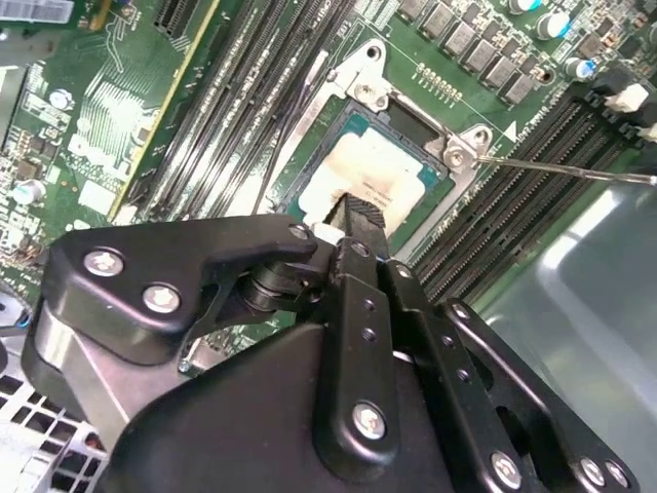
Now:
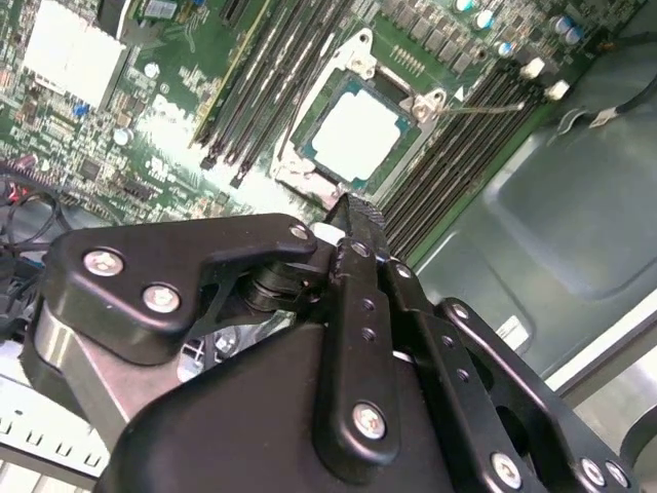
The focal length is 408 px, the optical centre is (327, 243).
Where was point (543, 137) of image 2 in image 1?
[628, 192]
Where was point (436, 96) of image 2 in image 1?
[478, 135]
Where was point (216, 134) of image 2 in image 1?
[161, 188]
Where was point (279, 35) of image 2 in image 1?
[247, 48]
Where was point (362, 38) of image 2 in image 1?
[372, 53]
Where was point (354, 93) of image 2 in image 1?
[359, 133]
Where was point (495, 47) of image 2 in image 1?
[568, 66]
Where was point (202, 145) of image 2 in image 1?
[139, 207]
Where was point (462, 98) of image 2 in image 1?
[515, 137]
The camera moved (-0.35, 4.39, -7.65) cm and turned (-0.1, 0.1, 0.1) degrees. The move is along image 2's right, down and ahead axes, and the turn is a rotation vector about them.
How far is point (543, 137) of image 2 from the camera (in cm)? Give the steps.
Same point in image 1: (628, 192)
Lens distortion: small
With the camera's turn undone = (628, 192) rotated by (0.1, -0.1, -0.1) degrees = (627, 191)
Shift in x = 627 - 543 = 84 px
Pixels from centre = 627 - 327 = 300 px
Depth = (focal length * move right - pixels from centre * move ahead) / shift = (408 * (-0.35) - 300 * (-7.65)) / 84 = (-142.8 - (-2295)) / 84 = 2152.2 / 84 = 25.6 cm
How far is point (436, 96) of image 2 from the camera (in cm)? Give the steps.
Same point in image 1: (478, 135)
Lens distortion: small
With the camera's turn undone = (478, 135) rotated by (0.1, -0.1, -0.1) degrees = (477, 134)
Shift in x = 477 - 436 = 41 px
Pixels from centre = 477 - 327 = 150 px
Depth = (focal length * move right - pixels from centre * move ahead) / shift = (408 * (-0.35) - 150 * (-7.65)) / 41 = (-142.8 - (-1147.5)) / 41 = 1004.7 / 41 = 24.5 cm
